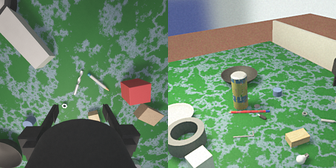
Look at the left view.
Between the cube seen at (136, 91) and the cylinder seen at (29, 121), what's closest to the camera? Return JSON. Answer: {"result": "cube"}
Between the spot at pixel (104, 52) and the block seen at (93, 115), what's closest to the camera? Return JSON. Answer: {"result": "spot at pixel (104, 52)"}
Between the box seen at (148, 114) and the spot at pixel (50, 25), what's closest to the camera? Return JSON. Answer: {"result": "spot at pixel (50, 25)"}
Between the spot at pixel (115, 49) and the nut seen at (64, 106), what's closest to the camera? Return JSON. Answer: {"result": "spot at pixel (115, 49)"}
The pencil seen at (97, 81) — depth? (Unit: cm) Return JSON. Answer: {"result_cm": 24.0}
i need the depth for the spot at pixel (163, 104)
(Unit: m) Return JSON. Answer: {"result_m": 0.273}
